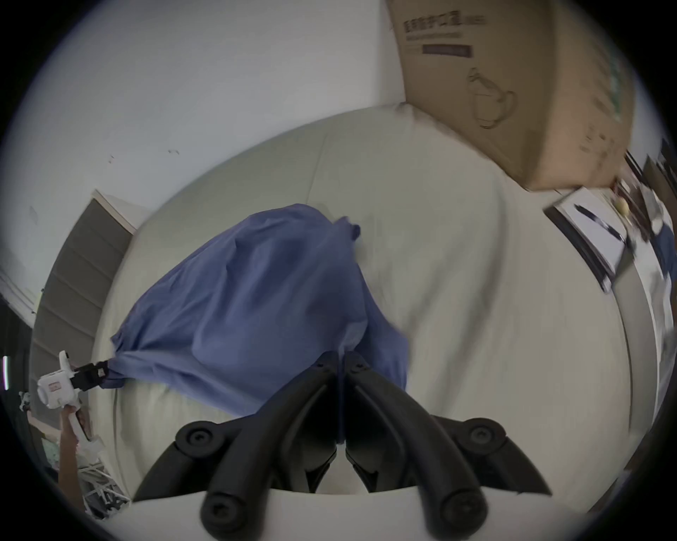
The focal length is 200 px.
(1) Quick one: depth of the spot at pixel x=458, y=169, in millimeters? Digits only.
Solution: 263
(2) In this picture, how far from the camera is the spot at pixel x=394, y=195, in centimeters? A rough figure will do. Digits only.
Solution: 26
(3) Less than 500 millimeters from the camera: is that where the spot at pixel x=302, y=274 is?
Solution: Yep.
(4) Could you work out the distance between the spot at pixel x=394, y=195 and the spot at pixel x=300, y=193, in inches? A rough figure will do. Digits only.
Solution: 6
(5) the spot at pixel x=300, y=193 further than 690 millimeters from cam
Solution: Nope.
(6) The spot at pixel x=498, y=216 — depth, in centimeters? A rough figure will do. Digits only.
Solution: 20
